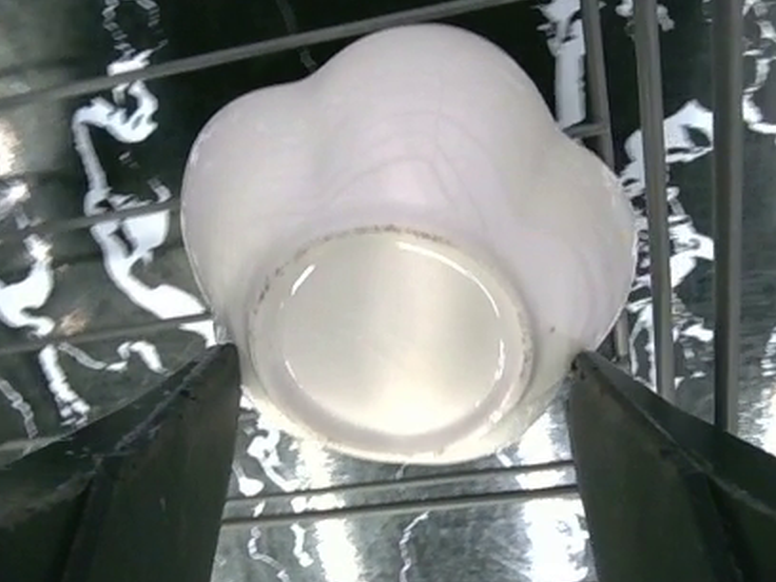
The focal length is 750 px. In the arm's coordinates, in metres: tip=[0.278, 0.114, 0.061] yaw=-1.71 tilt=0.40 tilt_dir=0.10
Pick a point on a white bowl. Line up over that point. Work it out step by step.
White bowl: pixel (409, 252)
Going straight down, the gripper lands at: (401, 367)
Offset right in the image ≈ 0.003 m
Offset up in the image ≈ 0.032 m
Image right, in the arm's axes = (cos(yaw), sin(yaw)) = (cos(-1.71), sin(-1.71)) = (-0.139, -0.990)
Image up, in the arm's axes = (-sin(yaw), cos(yaw)) = (0.990, -0.139)
Move = offset right × image right + offset up × image up = 0.003 × (-0.139, -0.990) + 0.032 × (0.990, -0.139) = (0.031, -0.007) m
Target = tip + move = (0.278, 0.114) + (0.031, -0.007) = (0.309, 0.107) m
Length of the move = √(0.031² + (-0.007)²) = 0.032 m
Lined up before moving (within 0.02 m)? 0.032 ≥ 0.02, so no
